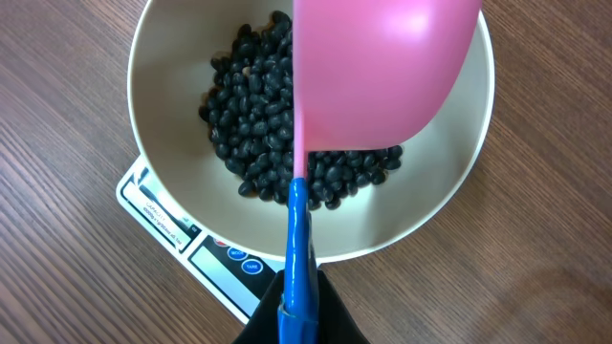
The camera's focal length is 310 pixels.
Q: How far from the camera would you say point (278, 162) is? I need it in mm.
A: It's roughly 186 mm from the lens.
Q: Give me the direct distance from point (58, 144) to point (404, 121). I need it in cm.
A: approx 29 cm
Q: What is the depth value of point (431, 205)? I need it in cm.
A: About 14 cm.
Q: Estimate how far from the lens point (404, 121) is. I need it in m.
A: I'd say 0.09 m.
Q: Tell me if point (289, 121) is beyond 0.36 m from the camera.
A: No
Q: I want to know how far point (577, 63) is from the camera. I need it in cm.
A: Close to 23 cm.
